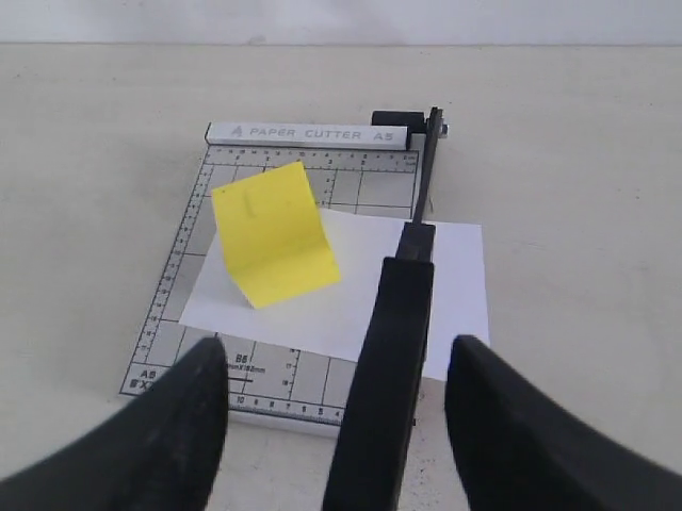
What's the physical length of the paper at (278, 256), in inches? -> Looks like 3 in.
